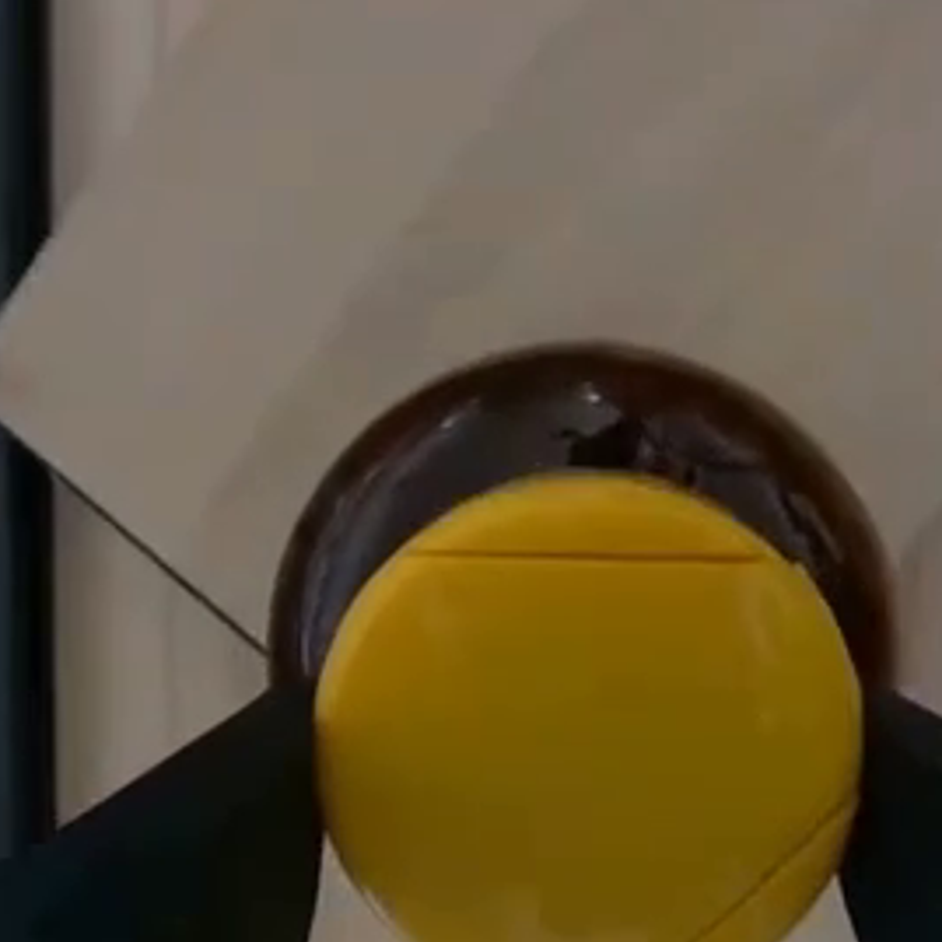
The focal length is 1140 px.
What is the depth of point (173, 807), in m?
0.077
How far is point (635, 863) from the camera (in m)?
0.092
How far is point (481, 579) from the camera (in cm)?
9.0
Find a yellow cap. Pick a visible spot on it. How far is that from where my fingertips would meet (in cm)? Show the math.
Where the fingertips would meet: at (592, 744), depth ≈ 11.0 cm
Yellow cap: at (593, 691), depth ≈ 9.0 cm
Forward = object depth - fingertip depth = 9.0 - 11.0 = -2.0 cm
Right of the fingertips ≈ -0.2 cm
Down from the fingertips ≈ -0.8 cm
Distance = √(forward² + right² + down²) = √((-2.0)² + (-0.2)² + (-0.8)²) = 2.2 cm
